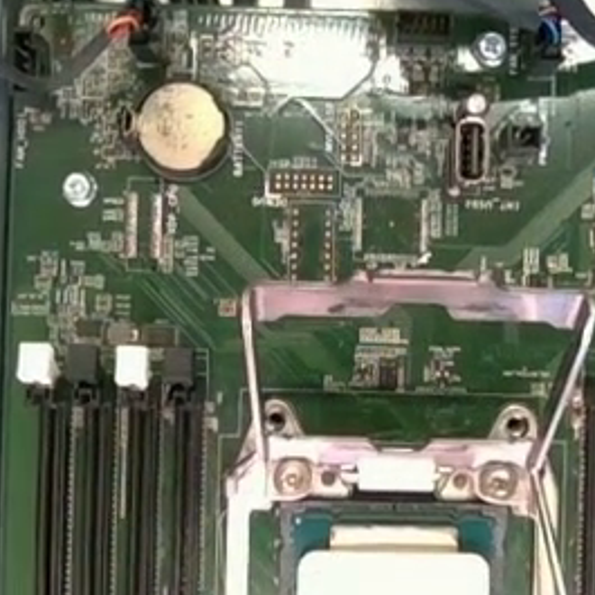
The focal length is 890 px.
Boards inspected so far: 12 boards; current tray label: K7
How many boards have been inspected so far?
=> 12 boards
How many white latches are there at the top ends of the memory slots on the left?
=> There are two white latches.
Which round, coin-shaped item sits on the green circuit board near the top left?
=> Battery
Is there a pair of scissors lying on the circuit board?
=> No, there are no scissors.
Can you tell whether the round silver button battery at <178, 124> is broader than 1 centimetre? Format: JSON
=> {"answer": true}
